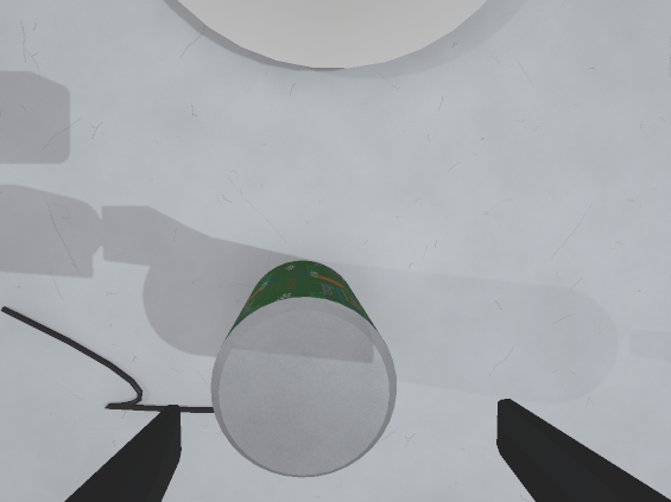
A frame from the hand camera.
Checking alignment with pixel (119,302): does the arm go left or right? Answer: left
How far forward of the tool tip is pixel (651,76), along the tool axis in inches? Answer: around 6.0 in
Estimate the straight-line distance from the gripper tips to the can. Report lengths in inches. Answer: around 1.8 in
